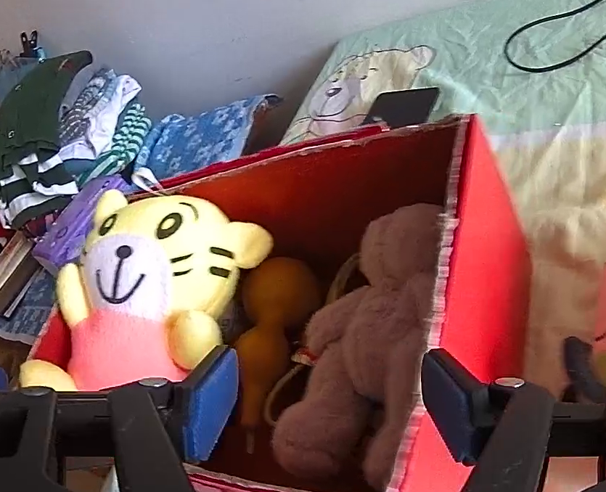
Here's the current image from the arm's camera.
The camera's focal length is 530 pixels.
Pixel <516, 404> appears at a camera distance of 8.5 cm.
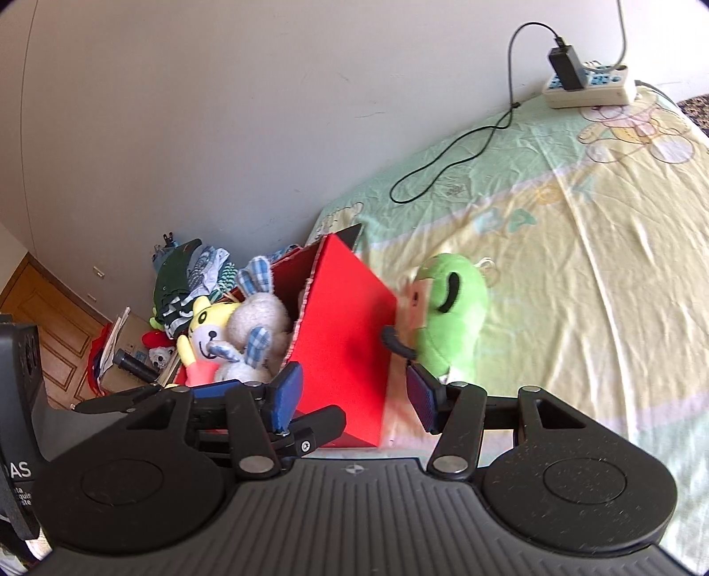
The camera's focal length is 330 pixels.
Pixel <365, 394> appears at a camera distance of 31.2 cm.
